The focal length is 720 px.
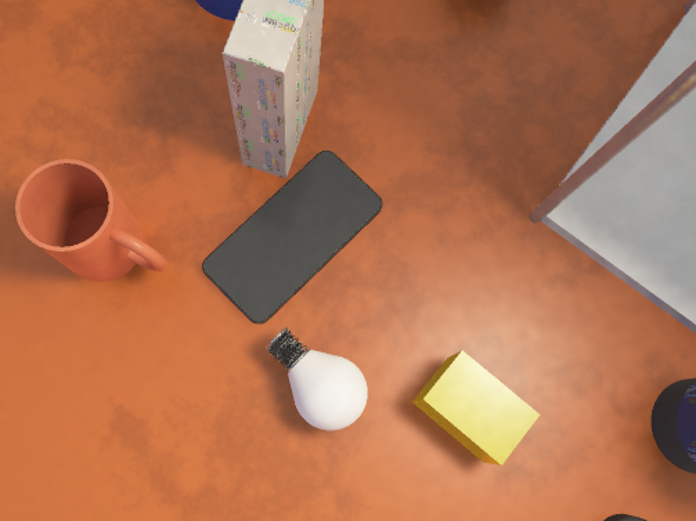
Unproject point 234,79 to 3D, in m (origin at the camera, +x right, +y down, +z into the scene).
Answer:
(-0.073, -0.117, 0.463)

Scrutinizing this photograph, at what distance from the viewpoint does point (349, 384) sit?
0.526 m

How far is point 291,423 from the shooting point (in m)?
0.568

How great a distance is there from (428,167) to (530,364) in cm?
18.6

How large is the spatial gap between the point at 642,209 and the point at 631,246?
0.115 ft

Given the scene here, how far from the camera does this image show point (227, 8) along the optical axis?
2.065 feet

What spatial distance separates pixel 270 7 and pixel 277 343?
0.241m

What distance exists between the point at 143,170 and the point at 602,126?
1.317 ft

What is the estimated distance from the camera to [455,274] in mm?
607

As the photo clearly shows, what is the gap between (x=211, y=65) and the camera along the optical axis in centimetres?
63.5

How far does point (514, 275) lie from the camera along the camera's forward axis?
2.004 feet

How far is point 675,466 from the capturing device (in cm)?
58.4

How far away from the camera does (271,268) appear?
1.929ft

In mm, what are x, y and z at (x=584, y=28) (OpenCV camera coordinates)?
(216, -212, 671)

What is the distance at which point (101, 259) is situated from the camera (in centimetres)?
52.5

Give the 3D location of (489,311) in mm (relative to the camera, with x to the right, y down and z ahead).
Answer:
(117, 43, 602)
